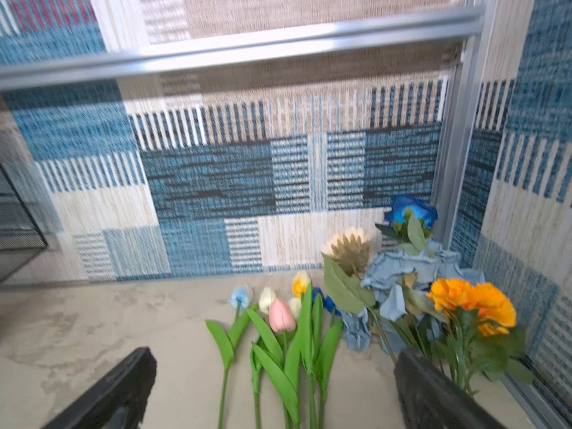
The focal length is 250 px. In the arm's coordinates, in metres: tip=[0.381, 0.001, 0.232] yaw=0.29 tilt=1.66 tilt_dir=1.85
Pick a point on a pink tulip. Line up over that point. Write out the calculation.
Pink tulip: at (283, 323)
Going straight down, the gripper lands: below the picture
Offset right in the picture ≈ -0.002 m
Offset up in the picture ≈ 0.210 m
Picture right, in the arm's axes = (cos(yaw), sin(yaw)) = (cos(0.29), sin(0.29)) = (0.958, 0.286)
Picture up, in the arm's axes = (-sin(yaw), cos(yaw)) = (-0.286, 0.958)
Move = offset right * picture right + offset up * picture up = -0.002 * (0.958, 0.286) + 0.210 * (-0.286, 0.958) = (-0.062, 0.201) m
Goal = tip + move = (0.381, 0.001) + (-0.062, 0.201) = (0.319, 0.202) m
Length of the move = sqrt((-0.062)^2 + 0.201^2) = 0.210 m
Lined up before the move (within 0.02 m)? 0.210 >= 0.02, so no
